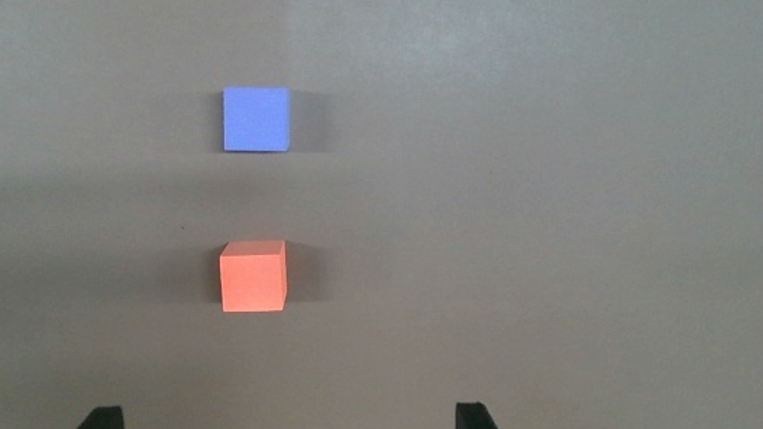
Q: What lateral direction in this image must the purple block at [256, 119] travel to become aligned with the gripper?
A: right
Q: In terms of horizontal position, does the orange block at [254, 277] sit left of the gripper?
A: yep
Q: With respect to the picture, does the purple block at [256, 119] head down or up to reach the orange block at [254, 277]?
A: down
